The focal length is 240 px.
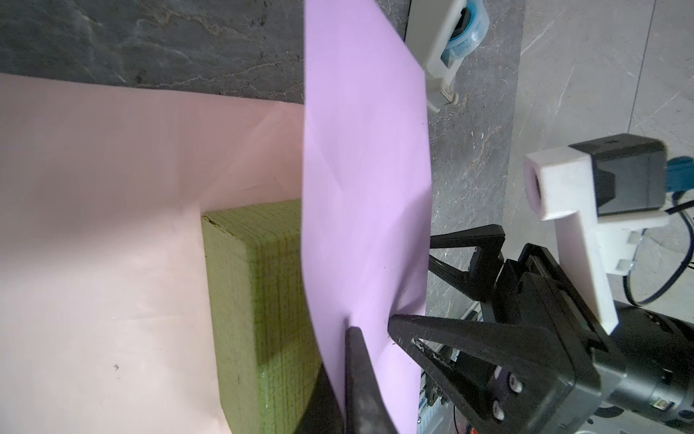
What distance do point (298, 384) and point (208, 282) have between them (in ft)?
0.262

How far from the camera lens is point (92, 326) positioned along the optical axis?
0.114 m

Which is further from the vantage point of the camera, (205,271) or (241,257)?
(205,271)

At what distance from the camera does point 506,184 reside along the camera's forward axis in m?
0.569

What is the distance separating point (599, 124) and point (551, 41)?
19.2 cm

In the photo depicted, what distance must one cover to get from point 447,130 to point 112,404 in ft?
1.256

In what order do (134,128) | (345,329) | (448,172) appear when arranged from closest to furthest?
(345,329) < (134,128) < (448,172)

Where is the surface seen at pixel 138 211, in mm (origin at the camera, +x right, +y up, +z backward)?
(-103, -3, -120)

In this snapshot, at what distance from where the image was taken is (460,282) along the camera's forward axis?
0.220 metres

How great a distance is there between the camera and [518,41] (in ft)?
1.627

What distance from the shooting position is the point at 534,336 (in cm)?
11.1

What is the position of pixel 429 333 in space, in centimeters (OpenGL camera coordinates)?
(4.5, -6.5, -13.3)

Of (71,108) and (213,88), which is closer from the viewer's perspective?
(71,108)

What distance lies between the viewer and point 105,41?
0.346 ft

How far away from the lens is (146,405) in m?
0.134

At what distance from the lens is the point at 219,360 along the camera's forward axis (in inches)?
5.88

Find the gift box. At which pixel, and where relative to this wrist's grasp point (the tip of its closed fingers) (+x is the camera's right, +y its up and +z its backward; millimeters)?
[255, 301], offset (-33, 18, 4)

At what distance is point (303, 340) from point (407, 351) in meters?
0.072
